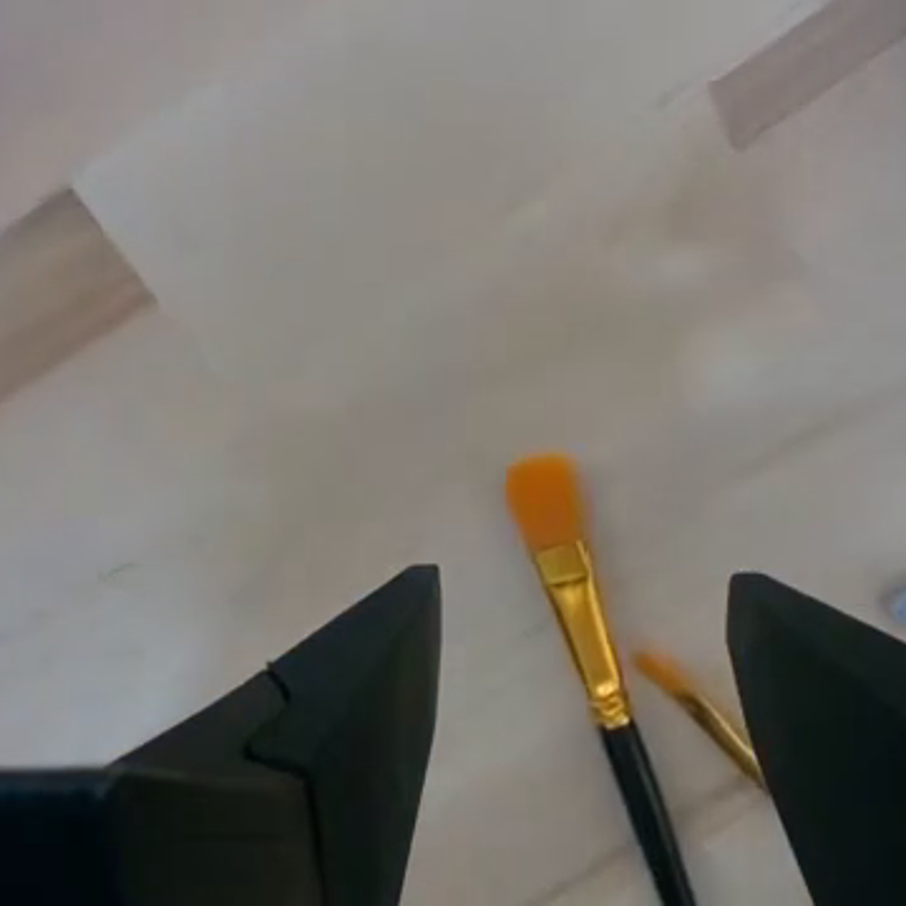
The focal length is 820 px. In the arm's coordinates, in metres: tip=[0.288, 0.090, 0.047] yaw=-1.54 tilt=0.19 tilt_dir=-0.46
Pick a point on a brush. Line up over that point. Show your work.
Brush: at (542, 479)
Spot straight below the gripper: (550, 525)
Gap right in the image ~ -0.002 m
Gap up in the image ~ 0.009 m
Image right, in the arm's axes = (cos(yaw), sin(yaw)) = (cos(-1.54), sin(-1.54)) = (0.031, -1.000)
Image up, in the arm's axes = (-sin(yaw), cos(yaw)) = (1.000, 0.031)
Move = gap right * image right + gap up * image up = -0.002 * (0.031, -1.000) + 0.009 * (1.000, 0.031) = (0.009, 0.002) m
Goal = tip + move = (0.288, 0.090) + (0.009, 0.002) = (0.297, 0.092) m
Distance to move = sqrt(0.009**2 + 0.002**2) = 0.009 m
Lined up before moving (within 0.02 m)? 0.009 < 0.02, so yes
